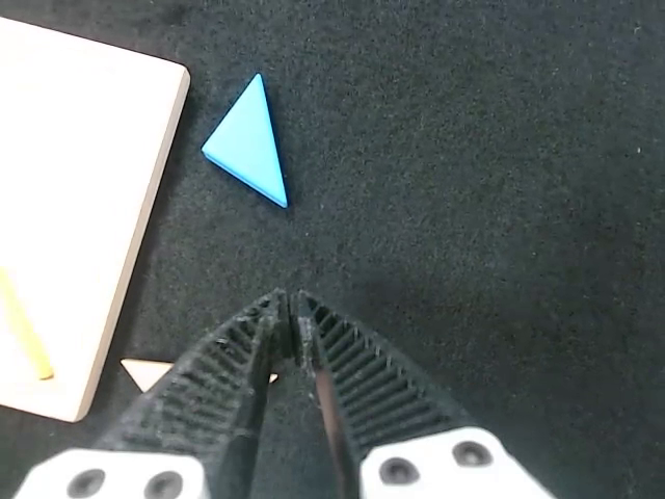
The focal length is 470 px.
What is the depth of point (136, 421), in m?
0.086
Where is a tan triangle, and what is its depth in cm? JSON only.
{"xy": [147, 373], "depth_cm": 14.8}
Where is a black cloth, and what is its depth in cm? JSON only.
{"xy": [472, 146], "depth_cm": 17.3}
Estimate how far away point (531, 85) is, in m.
0.178
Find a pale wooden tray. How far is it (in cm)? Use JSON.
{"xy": [90, 109], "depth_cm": 16.0}
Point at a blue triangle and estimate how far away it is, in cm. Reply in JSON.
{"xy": [241, 148], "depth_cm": 15.9}
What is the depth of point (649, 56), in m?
0.184
